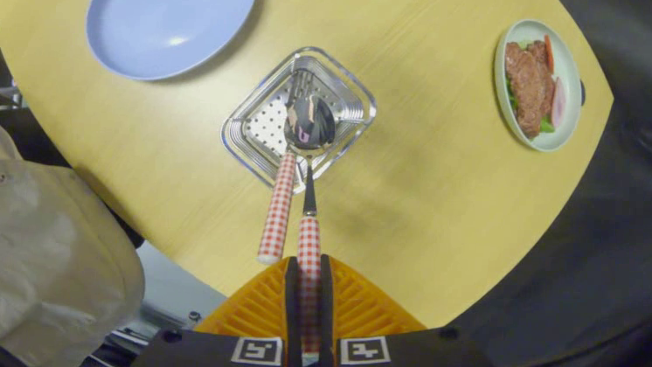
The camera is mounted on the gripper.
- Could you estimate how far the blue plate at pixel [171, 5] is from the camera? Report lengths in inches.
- 8.8in.
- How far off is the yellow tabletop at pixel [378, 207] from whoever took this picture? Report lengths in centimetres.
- 33.1cm.
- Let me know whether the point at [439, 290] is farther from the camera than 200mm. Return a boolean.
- True
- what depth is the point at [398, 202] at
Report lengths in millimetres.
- 333mm.
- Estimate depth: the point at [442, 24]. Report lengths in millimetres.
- 277mm.
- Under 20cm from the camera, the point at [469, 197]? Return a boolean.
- False
